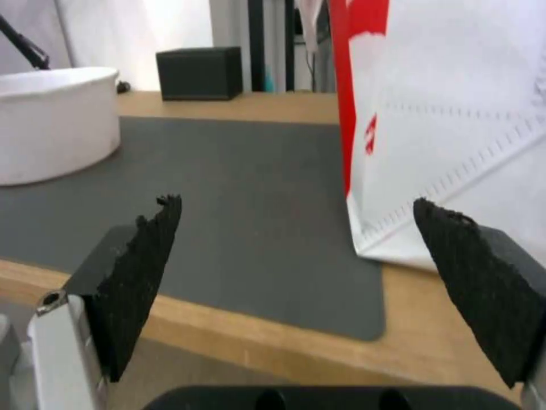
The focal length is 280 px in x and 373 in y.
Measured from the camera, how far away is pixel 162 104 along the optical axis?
0.738m

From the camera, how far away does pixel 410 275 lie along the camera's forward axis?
9.27 inches

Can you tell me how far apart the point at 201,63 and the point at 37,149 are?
17.16 inches

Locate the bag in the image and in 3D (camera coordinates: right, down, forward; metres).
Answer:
(454, 119), at (0.122, -0.044, 0.185)

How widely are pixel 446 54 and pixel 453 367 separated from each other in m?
0.152

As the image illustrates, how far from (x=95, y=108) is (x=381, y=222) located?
0.397m

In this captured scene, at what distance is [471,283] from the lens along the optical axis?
0.091 metres

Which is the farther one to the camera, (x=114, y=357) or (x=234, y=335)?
(x=234, y=335)

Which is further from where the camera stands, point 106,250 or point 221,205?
point 221,205

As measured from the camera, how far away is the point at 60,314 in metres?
0.065

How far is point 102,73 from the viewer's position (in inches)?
19.21

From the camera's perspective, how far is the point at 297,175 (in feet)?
1.239

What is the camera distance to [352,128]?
0.238 meters

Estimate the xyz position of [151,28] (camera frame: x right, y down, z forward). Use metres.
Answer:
(-0.376, -0.413, 0.845)

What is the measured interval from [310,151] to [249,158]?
9.6 cm

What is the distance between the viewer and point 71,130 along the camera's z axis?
1.225 feet

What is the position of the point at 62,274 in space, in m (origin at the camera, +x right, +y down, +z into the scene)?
(-0.194, 0.046, 0.252)

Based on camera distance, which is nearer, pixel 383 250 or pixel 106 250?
pixel 106 250
